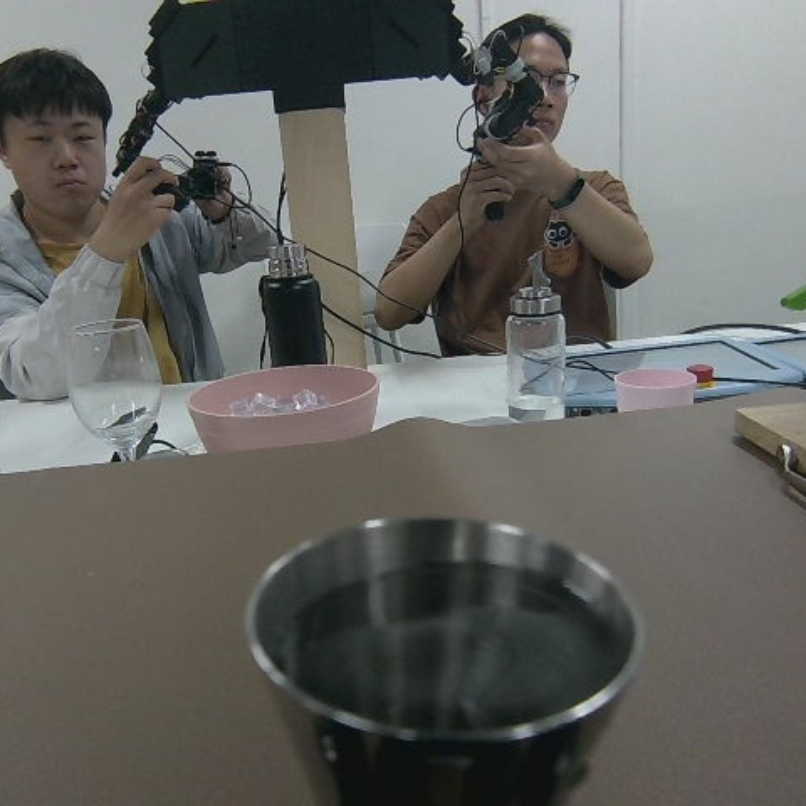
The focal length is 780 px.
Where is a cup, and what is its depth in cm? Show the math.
Position in the image: (638, 387)
Endpoints: (617, 391), (695, 384)
Span in the image = sqrt((695 - 617)^2 + (391 - 384)^2) = 78 px
Real span: about 7.2 cm
Depth = focal length * real span / span in the image = 780 * 7.2 / 78 = 72.0 cm
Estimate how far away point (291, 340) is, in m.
0.954
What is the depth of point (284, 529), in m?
0.450
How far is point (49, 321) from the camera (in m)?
1.219
